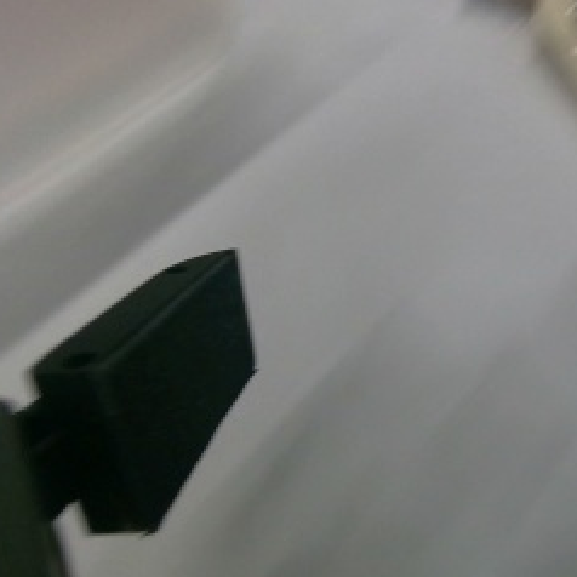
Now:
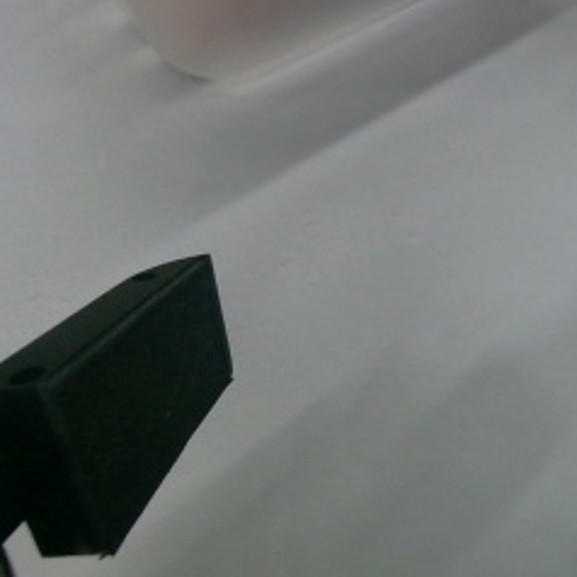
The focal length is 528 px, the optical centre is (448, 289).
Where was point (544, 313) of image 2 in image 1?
[302, 523]
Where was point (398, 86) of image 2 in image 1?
[128, 231]
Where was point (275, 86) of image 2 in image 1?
out of view
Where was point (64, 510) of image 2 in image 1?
on the gripper
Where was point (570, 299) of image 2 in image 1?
[335, 496]
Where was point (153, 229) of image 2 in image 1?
out of view
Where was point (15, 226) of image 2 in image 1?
out of view
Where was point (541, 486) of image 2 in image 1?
out of view
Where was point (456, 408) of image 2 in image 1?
out of view
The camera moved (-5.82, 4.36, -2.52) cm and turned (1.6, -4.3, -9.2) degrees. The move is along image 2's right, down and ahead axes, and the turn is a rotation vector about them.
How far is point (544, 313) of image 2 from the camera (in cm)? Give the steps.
Match in image 1: (302, 523)
Lens distortion: small
With the camera's turn undone = (302, 523) rotated by (-1.6, 4.3, 9.2) degrees = (306, 513)
Parallax in x = 306 − 544 = -238 px
Pixels from centre = 306 − 448 = -142 px
Depth = (focal length × move right − pixels from centre × move ahead) / parallax = (528 × (-5.82) − (-142) × (-2.52)) / (-238) = (-3072.96 − 357.84) / (-238) = -3430.8 / (-238) = 14.4 cm
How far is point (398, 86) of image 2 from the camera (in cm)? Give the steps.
Match in image 1: (128, 231)
Lens distortion: small
With the camera's turn undone = (128, 231) rotated by (-1.6, 4.3, 9.2) degrees = (192, 203)
Parallax in x = 192 − 398 = -206 px
Pixels from centre = 192 − 448 = -256 px
Depth = (focal length × move right − pixels from centre × move ahead) / parallax = (528 × (-5.82) − (-256) × (-2.52)) / (-206) = (-3072.96 − 645.12) / (-206) = -3718.08 / (-206) = 18.0 cm
